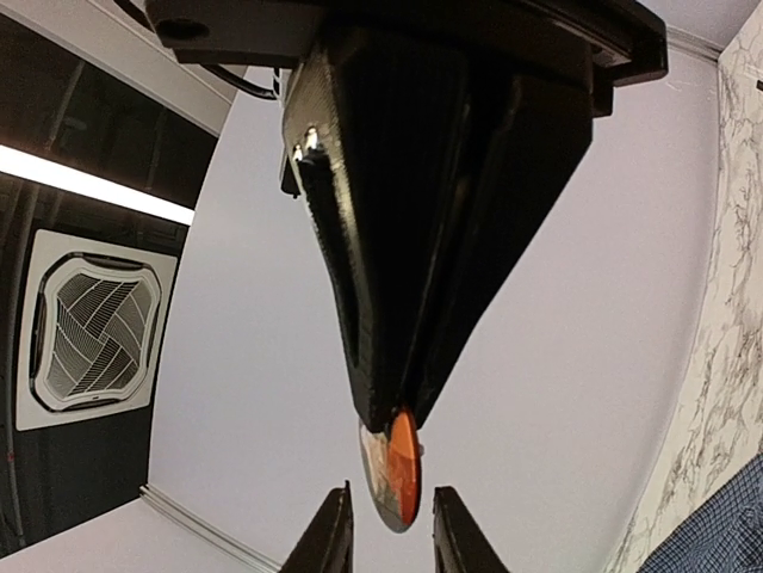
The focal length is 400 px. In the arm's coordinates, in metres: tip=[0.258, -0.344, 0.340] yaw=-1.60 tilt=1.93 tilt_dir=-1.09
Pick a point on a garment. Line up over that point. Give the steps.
Garment: at (698, 548)
Going straight down, the gripper lands at: (393, 503)
Gap right in the picture ≈ 0.076 m
Gap up in the picture ≈ 0.295 m, ignoring height (the point only appears below the landing spot because of the viewpoint)
Picture right, in the arm's axes = (cos(yaw), sin(yaw)) = (cos(-1.60), sin(-1.60)) = (-0.029, -1.000)
Picture up, in the arm's axes = (-sin(yaw), cos(yaw)) = (1.000, -0.029)
Move = gap right × picture right + gap up × picture up = 0.076 × (-0.029, -1.000) + 0.295 × (1.000, -0.029) = (0.293, -0.085) m
New position = tip + move = (0.258, -0.344) + (0.293, -0.085) = (0.551, -0.429) m
Distance to move = √(0.293² + (-0.085)²) = 0.305 m
Lined up before the move (within 0.02 m)? 0.305 ≥ 0.02, so no
